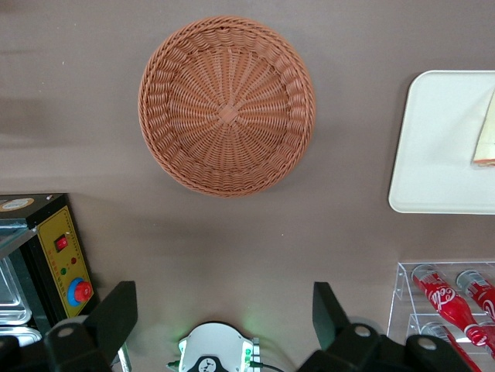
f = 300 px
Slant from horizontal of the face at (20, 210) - 89°
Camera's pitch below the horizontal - 69°
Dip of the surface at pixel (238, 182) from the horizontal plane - 60°
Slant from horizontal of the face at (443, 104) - 0°
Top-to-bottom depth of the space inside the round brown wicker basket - 4.3 cm
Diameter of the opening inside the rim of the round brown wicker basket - 27.5 cm
